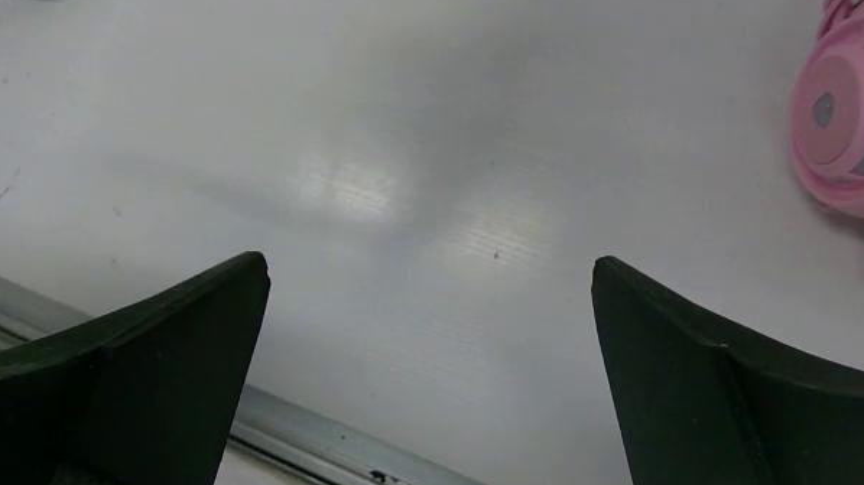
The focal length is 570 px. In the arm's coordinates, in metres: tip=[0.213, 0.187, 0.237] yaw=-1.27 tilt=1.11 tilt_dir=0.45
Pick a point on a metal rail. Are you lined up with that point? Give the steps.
Metal rail: pixel (380, 468)
Spot straight below the gripper: (540, 300)
Error right in the image ≈ -0.105 m
Error up in the image ≈ -0.107 m
Image right, in the arm's axes = (cos(yaw), sin(yaw)) = (cos(-1.27), sin(-1.27)) = (0.296, -0.955)
Image up, in the arm's axes = (-sin(yaw), cos(yaw)) = (0.955, 0.296)
Move = error right × image right + error up × image up = -0.105 × (0.296, -0.955) + (-0.107) × (0.955, 0.296) = (-0.133, 0.069) m
New position = tip + move = (0.213, 0.187) + (-0.133, 0.069) = (0.080, 0.256) m
Length of the move = √((-0.133)² + 0.069²) = 0.150 m
Lined up (within 0.02 m)? 0.150 ≥ 0.02, so no
